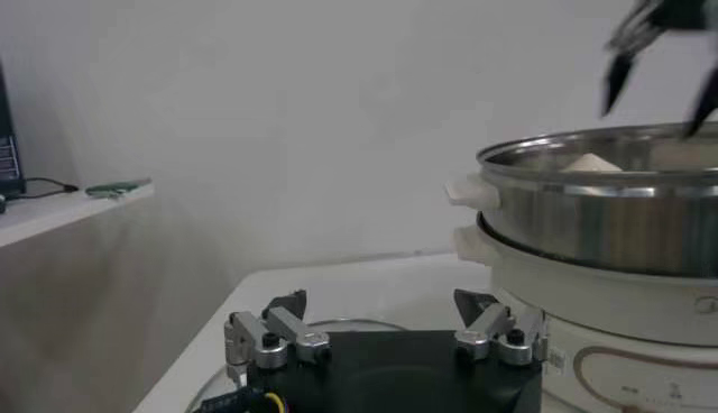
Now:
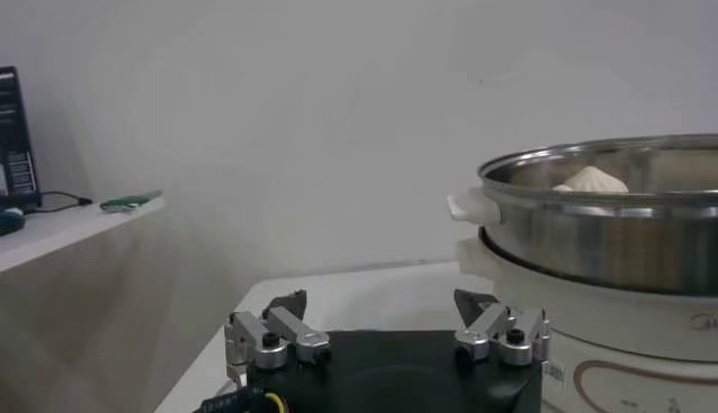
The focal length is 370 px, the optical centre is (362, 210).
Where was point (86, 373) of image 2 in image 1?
[73, 365]
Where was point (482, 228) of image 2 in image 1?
[481, 213]
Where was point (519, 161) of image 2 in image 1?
[519, 148]
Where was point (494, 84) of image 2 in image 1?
[491, 73]
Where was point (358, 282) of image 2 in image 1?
[352, 273]
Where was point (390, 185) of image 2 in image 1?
[386, 175]
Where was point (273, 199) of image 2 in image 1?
[266, 188]
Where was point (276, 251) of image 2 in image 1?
[269, 242]
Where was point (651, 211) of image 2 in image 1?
[653, 191]
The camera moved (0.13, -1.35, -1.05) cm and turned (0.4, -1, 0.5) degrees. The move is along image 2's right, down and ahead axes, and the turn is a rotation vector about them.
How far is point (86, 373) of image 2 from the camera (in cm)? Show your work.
Same point in image 1: (73, 365)
Lens distortion: small
Corrected for the turn = (73, 365) rotated by (-0.4, 1, -0.5) degrees = (84, 368)
Shift in y = 368 − 373 = -5 px, too small to triangulate
Depth ≈ 88.9 cm
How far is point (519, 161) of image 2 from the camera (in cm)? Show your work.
Same point in image 1: (519, 148)
Lens distortion: small
Corrected for the turn = (519, 148) rotated by (-0.4, 1, -0.5) degrees = (526, 149)
Shift in y = 149 − 161 = -12 px
Pixels from centre = 149 − 210 = -61 px
Depth = (focal length × move down − pixels from centre × move ahead) / shift = (370 × (-1.35) − (-61) × (-1.05)) / (-12) = (-499.5 − 64.05) / (-12) = -563.55 / (-12) = 47.0 cm
